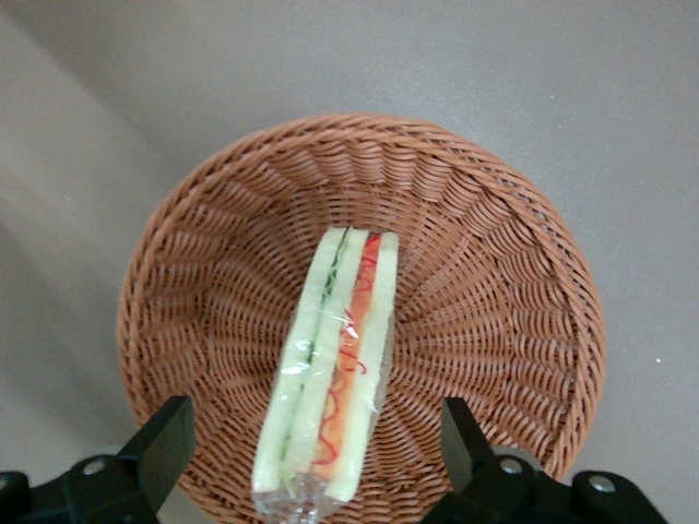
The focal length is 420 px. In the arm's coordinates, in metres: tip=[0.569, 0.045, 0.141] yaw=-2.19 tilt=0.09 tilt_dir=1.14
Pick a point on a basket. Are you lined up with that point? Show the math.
Basket: at (492, 284)
Where the gripper would land: (336, 353)
Gap right in the image ≈ 0.094 m
Gap up in the image ≈ 0.018 m
Image right, in the arm's axes = (cos(yaw), sin(yaw)) = (cos(-2.19), sin(-2.19)) = (-0.580, -0.814)
Image up, in the arm's axes = (-sin(yaw), cos(yaw)) = (0.814, -0.580)
Move = gap right * image right + gap up * image up = 0.094 * (-0.580, -0.814) + 0.018 * (0.814, -0.580) = (-0.040, -0.087) m
Target = tip + move = (0.569, 0.045) + (-0.040, -0.087) = (0.529, -0.042) m
Distance to move = sqrt((-0.040)^2 + (-0.087)^2) = 0.096 m
Lined up (within 0.02 m)? 0.096 >= 0.02, so no
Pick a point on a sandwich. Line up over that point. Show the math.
Sandwich: at (328, 371)
Where the gripper would land: (336, 353)
Gap right in the image ≈ -0.003 m
Gap up in the image ≈ -0.007 m
Image right, in the arm's axes = (cos(yaw), sin(yaw)) = (cos(-2.19), sin(-2.19)) = (-0.580, -0.814)
Image up, in the arm's axes = (-sin(yaw), cos(yaw)) = (0.814, -0.580)
Move = gap right * image right + gap up * image up = -0.003 * (-0.580, -0.814) + (-0.007) * (0.814, -0.580) = (-0.004, 0.007) m
Target = tip + move = (0.569, 0.045) + (-0.004, 0.007) = (0.565, 0.052) m
Distance to move = sqrt((-0.004)^2 + 0.007^2) = 0.008 m
Lined up before the move (within 0.02 m)? 0.008 < 0.02, so yes
